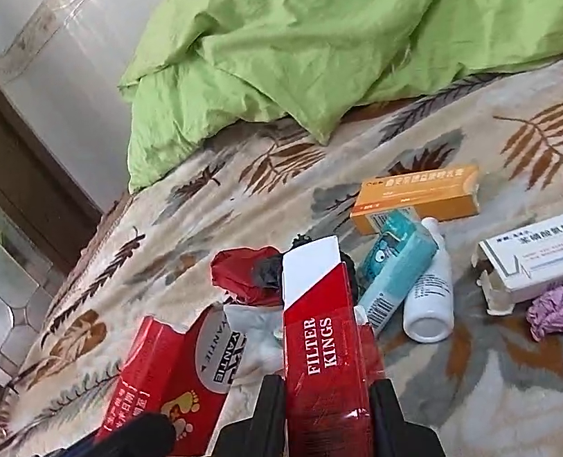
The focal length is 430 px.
1. From this vantage point, how far off is pixel (275, 375), in millimeters? Number only.
113
2. Do you think pixel (62, 67) or pixel (238, 153) is closer to the camera?
pixel (238, 153)
3. Pixel (40, 266) vs pixel (343, 1): how much deeper into the scene is the first, in millimeters? Number only.
511
4. Camera distance of pixel (489, 252), in millimeters? Number only.
221
5. Tell me the distance from the viewpoint to pixel (322, 391). (Unit: millimeters) Number only.
105
6. How far is pixel (489, 252) from pixel (343, 1), in millimeters? Number only.
400
7. Q: distance between pixel (275, 375) and pixel (40, 266), in millimeters? Number only.
1086
